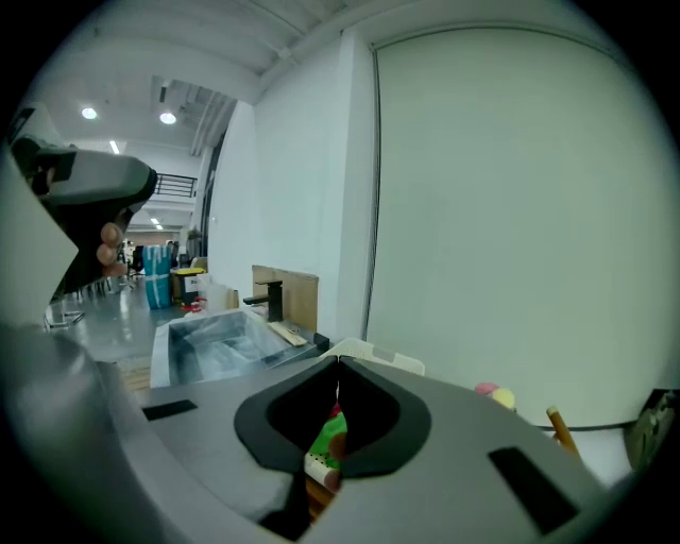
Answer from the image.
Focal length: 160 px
Guess how far the basket at pixel column 389, row 359 is from the lens. [centimeters] A rough figure will do. Digits only.
=> 44
Guess how far point column 234, row 253 is from the lens. [centimeters] A rough figure will do. Digits only.
=> 123
Guess how far point column 200, row 353 is from the lens. [centimeters] A rough figure will do. Digits only.
=> 49
Guess how far point column 352, row 260 is from the lens. [centimeters] A rough figure will do. Digits only.
=> 59
